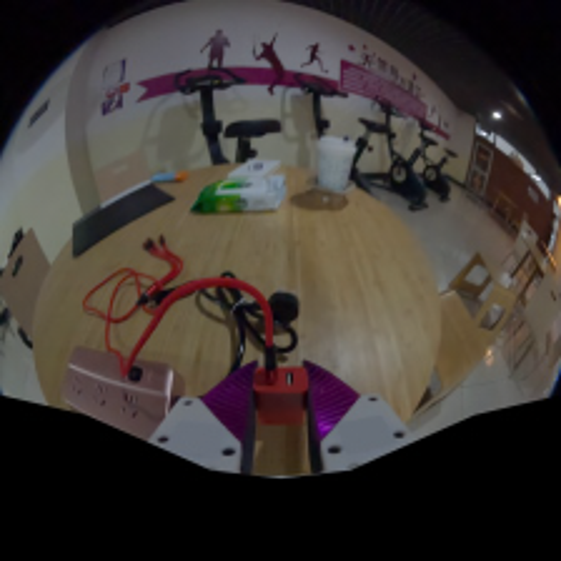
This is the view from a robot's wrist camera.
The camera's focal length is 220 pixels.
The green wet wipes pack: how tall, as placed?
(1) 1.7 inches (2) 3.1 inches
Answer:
1
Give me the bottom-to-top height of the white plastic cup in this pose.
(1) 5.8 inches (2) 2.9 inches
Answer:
1
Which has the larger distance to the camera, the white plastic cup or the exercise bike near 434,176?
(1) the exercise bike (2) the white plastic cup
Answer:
1
